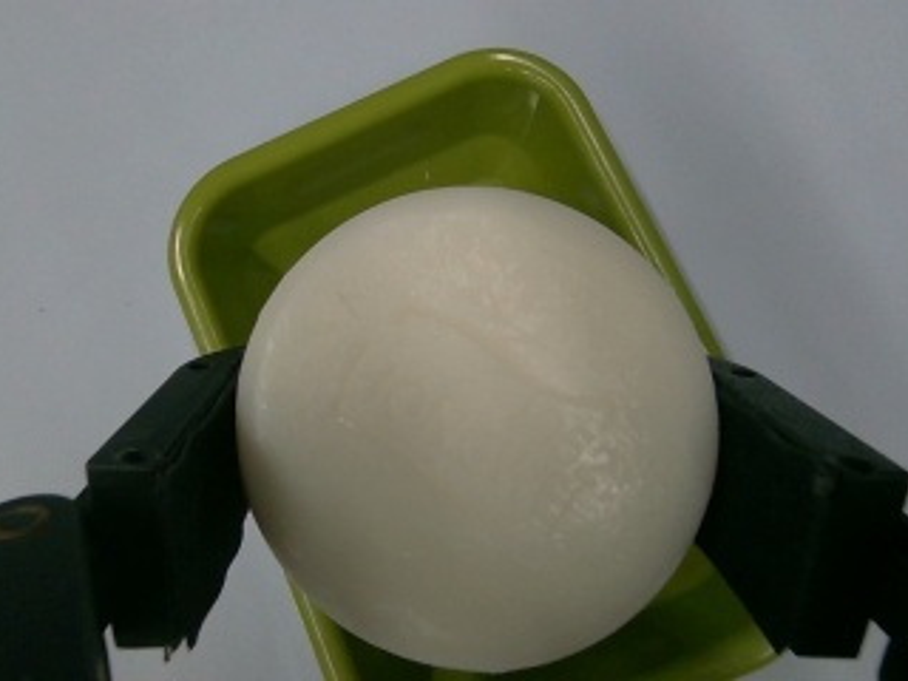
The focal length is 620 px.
camera depth of the round white soap bar at (478, 412) ... 7.1 cm
the round white soap bar at (478, 412) measured width ... 6.0 cm
